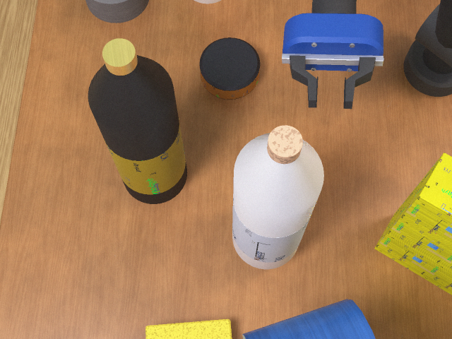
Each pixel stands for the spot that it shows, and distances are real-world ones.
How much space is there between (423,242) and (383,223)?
123 millimetres

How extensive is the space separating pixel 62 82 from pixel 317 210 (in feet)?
1.330

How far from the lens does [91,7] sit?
0.952 m

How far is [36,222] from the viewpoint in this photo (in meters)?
0.854

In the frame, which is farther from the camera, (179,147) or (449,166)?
(179,147)

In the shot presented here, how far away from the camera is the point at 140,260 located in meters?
0.835

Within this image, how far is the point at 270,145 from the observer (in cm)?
55.5

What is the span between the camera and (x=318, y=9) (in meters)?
0.609

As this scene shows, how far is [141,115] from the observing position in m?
0.636

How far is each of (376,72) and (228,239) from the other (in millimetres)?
328

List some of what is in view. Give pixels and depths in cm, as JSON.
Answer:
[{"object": "bottle", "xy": [274, 196], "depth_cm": 59.7}]

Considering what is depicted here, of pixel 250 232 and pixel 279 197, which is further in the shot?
pixel 250 232

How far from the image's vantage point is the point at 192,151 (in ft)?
2.920

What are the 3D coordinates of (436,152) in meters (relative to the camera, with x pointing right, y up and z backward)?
(0.290, 0.024, -0.888)

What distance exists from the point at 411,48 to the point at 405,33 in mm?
56

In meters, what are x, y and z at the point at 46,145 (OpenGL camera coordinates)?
(-0.249, 0.034, -0.894)

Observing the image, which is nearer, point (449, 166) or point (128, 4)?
point (449, 166)

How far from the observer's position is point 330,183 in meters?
0.873
